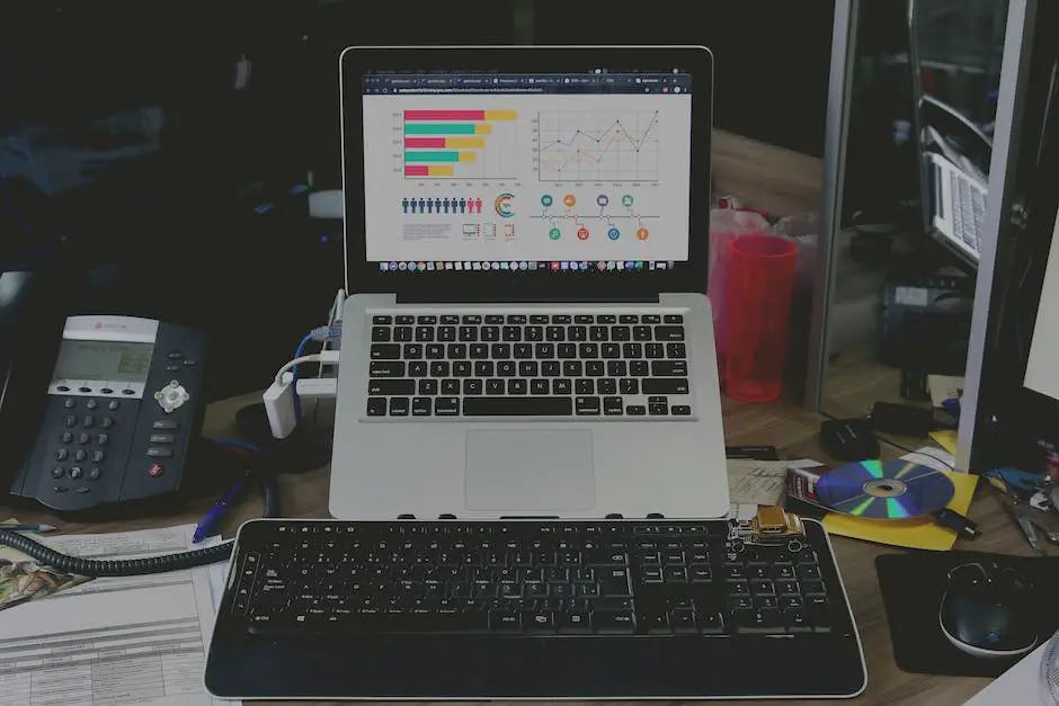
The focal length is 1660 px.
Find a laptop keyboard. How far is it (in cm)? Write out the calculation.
Location: (530, 365)
Edges: (370, 365), (687, 365)
Span in pixels = 687 - 370 = 317 px
True span ≈ 27.3 cm
Depth = focal length × true span / span in pixels = 1660 × 27.3 / 317 = 143.0 cm
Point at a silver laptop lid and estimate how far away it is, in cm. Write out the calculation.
Location: (526, 171)
Edges: (344, 171), (709, 171)
Span in pixels = 709 - 344 = 365 px
True span ≈ 31.7 cm
Depth = focal length × true span / span in pixels = 1660 × 31.7 / 365 = 144.2 cm
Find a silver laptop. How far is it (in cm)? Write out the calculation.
Location: (526, 286)
Edges: (523, 50), (530, 516)
Span in pixels = √((530 - 523)² + (516 - 50)²) = 466 px
True span ≈ 40.2 cm
Depth = focal length × true span / span in pixels = 1660 × 40.2 / 466 = 143.2 cm
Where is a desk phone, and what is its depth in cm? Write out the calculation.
Location: (115, 414)
Edges: (52, 507), (174, 324)
Span in pixels = √((174 - 52)² + (507 - 324)²) = 220 px
True span ≈ 18.8 cm
Depth = focal length × true span / span in pixels = 1660 × 18.8 / 220 = 141.9 cm
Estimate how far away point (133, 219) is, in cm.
154.7
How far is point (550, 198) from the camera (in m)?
1.451
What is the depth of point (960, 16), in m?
1.665
